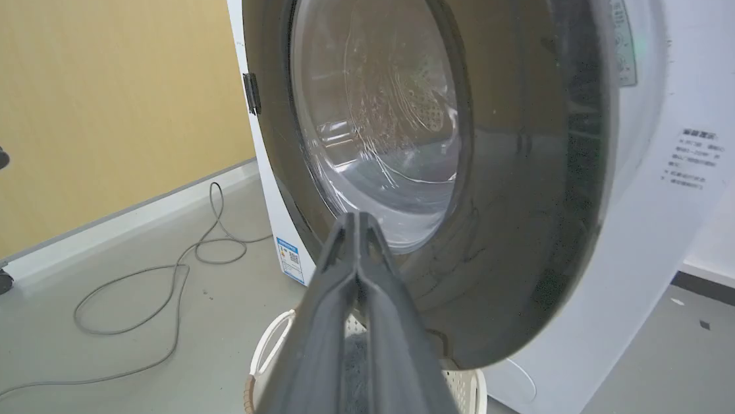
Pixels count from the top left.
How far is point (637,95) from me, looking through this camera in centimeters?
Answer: 26.9 cm.
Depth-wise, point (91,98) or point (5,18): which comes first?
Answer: Point (5,18).
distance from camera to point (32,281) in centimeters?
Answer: 79.3 cm.
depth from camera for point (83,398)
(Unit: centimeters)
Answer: 54.2 cm.
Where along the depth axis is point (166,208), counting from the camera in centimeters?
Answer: 105.0 cm.
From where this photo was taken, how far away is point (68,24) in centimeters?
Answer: 70.9 cm.
